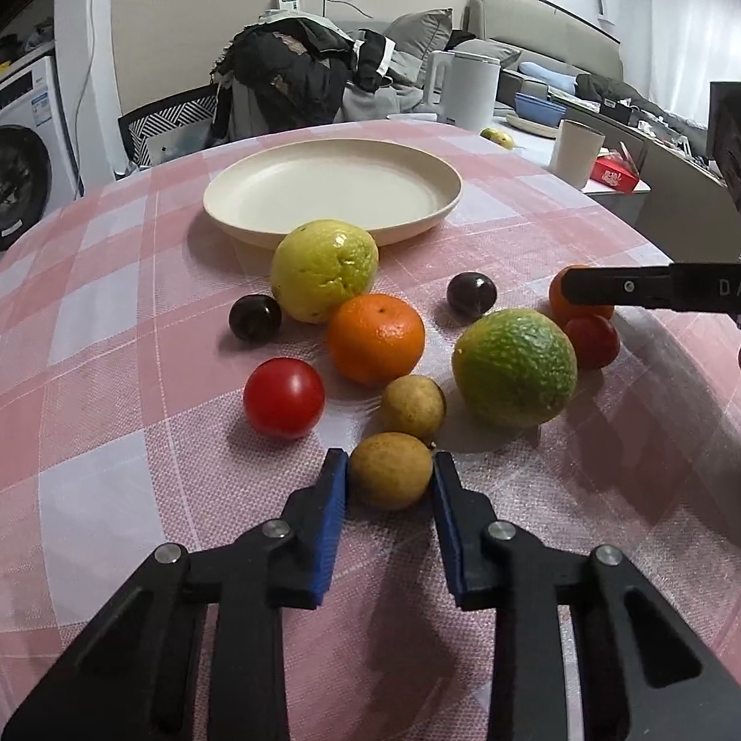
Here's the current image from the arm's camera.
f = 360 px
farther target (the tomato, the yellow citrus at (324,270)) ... the yellow citrus
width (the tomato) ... 1.4 in
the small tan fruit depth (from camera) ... 4.7 in
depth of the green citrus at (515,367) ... 5.4 in
